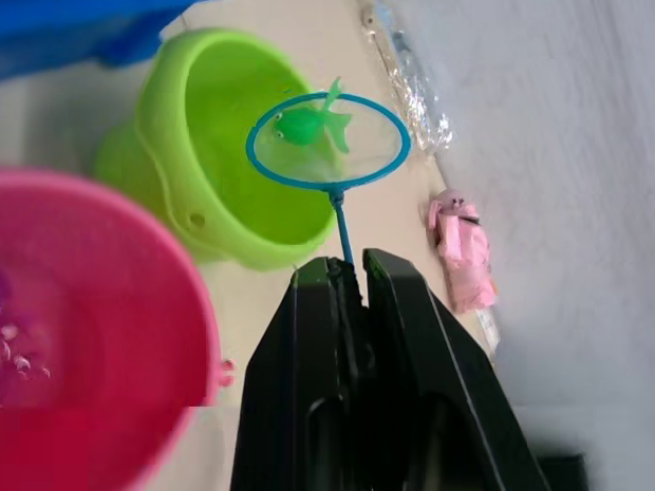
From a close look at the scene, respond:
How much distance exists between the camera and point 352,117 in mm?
189

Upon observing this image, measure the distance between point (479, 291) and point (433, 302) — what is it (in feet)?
1.718

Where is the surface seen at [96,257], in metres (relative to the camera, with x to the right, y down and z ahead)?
(-0.091, 0.005, 0.161)

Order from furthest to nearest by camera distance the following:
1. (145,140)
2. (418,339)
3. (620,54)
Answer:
1. (620,54)
2. (145,140)
3. (418,339)

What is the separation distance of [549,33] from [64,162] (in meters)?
0.550

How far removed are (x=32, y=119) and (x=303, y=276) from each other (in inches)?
7.54

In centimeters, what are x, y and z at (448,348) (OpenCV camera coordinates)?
(1.8, 1.5, 6.2)

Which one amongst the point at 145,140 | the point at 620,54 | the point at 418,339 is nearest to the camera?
the point at 418,339

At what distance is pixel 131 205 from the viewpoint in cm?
14.5

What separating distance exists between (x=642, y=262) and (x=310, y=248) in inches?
22.93

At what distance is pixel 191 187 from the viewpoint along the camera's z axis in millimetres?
158

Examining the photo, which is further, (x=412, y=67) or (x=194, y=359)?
(x=412, y=67)

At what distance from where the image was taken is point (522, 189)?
59.7 centimetres

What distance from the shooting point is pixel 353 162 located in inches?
7.03

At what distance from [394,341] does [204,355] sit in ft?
0.377

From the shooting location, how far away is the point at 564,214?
58.5 centimetres

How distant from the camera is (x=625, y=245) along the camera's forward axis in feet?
1.860

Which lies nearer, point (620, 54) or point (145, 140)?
point (145, 140)

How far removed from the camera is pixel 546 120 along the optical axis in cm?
54.5

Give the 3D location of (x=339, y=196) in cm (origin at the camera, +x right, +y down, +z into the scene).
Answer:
(0.5, -2.0, 17.2)

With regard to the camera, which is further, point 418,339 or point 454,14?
point 454,14

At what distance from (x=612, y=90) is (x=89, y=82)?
56.0cm

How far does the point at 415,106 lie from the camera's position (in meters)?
0.558
